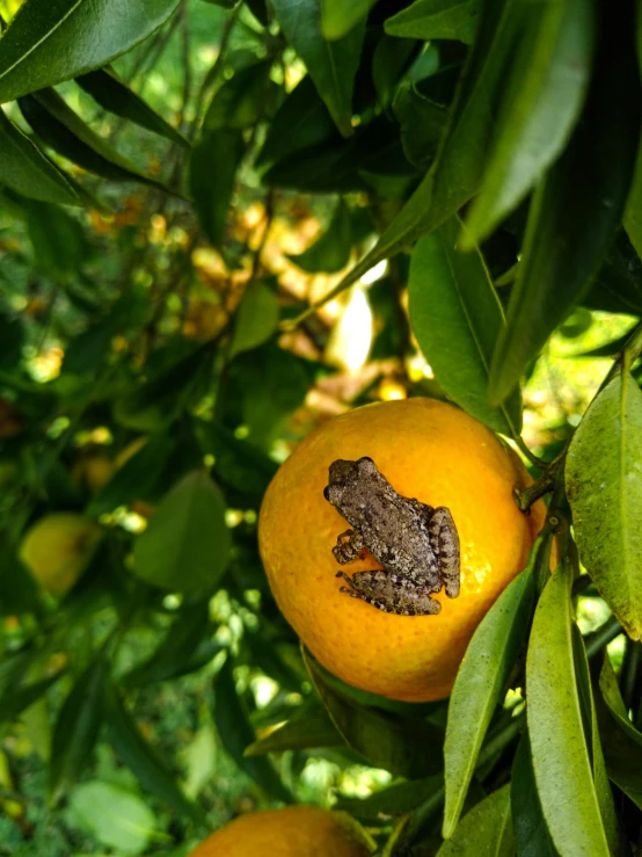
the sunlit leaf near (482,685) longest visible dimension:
6 cm
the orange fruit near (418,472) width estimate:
7 cm
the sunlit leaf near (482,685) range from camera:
27 cm
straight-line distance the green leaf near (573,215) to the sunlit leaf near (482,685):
11 cm
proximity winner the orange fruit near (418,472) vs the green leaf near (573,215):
the green leaf
